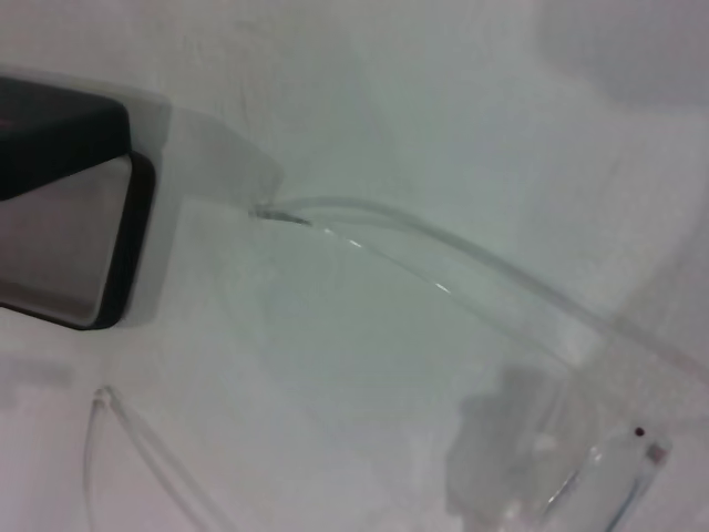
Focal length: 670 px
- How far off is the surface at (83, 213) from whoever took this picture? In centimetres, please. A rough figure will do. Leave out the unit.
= 25
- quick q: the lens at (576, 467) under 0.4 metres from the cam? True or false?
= True.
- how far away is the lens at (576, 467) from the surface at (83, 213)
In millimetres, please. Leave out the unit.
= 193
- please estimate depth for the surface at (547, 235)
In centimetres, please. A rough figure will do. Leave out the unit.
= 22
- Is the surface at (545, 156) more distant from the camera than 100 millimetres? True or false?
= True.
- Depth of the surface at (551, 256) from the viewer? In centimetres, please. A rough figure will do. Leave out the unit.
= 22
